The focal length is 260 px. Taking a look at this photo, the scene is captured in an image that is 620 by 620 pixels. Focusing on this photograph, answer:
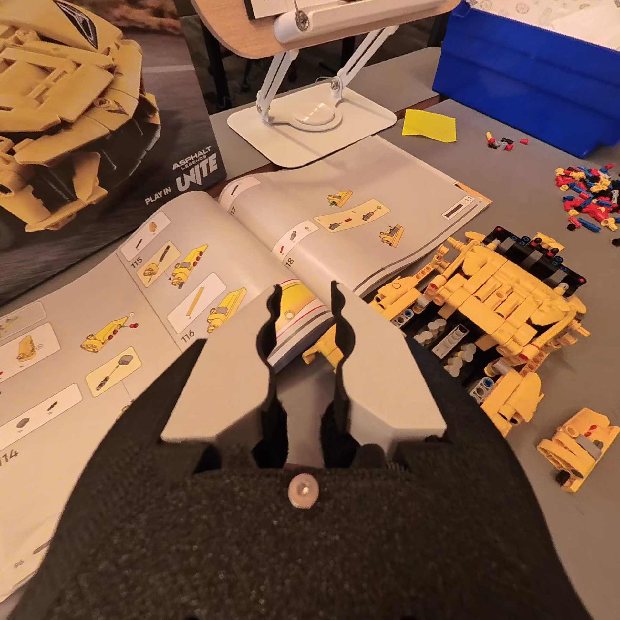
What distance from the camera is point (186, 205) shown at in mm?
247

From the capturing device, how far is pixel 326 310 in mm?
202

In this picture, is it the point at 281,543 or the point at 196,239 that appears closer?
the point at 281,543

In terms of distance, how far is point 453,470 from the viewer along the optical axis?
57 millimetres

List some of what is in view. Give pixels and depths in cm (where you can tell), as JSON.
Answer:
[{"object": "small yellow sub-assembly", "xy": [578, 448], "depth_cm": 17.0}, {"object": "yellow car", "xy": [496, 312], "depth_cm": 16.2}, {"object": "open manual", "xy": [234, 255], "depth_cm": 22.0}, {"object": "desk", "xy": [557, 535]}]

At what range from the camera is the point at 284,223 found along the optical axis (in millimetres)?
250

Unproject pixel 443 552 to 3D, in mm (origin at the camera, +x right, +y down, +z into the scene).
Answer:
(22, 39, 42)

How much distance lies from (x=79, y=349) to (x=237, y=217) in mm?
179

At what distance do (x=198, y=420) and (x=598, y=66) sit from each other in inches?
21.06

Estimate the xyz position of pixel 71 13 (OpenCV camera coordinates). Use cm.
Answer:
(-15.4, -19.2, 16.8)

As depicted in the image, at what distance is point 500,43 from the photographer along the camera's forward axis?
1.169 feet

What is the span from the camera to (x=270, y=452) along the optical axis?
0.179 meters

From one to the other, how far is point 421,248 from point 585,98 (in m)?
0.309

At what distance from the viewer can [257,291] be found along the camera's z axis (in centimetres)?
20.3

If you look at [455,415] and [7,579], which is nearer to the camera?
[455,415]

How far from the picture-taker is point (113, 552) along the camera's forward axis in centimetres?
4.2

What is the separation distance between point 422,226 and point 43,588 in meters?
0.330

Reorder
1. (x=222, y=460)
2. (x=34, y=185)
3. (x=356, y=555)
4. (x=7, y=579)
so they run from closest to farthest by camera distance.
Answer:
1. (x=356, y=555)
2. (x=222, y=460)
3. (x=7, y=579)
4. (x=34, y=185)
